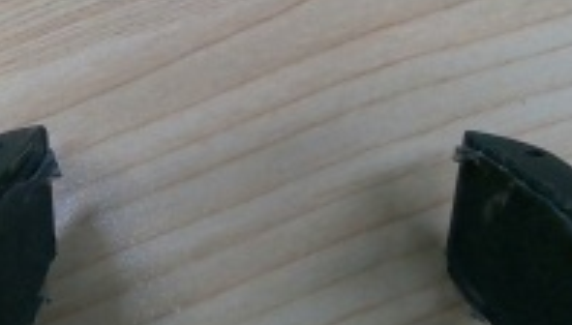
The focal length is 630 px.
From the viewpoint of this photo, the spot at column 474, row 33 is 13.9 centimetres away.
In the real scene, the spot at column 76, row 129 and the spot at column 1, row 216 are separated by 4.8 centimetres, point to point.
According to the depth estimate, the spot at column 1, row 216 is 7.1 centimetres from the camera.
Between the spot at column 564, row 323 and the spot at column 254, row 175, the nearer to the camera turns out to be the spot at column 564, row 323.
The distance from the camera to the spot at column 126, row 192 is 11.2 centimetres.
